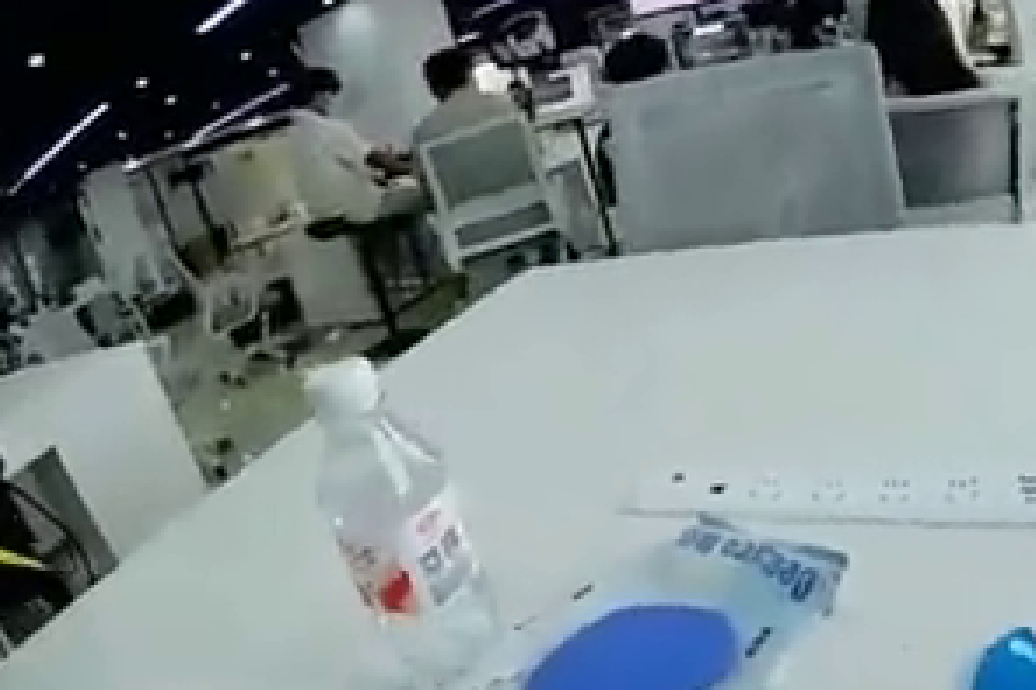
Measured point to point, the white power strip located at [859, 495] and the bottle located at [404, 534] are 284 mm apart.
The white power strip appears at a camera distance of 429 mm.
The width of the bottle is 61 mm.
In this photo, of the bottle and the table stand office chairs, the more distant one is the table stand office chairs.
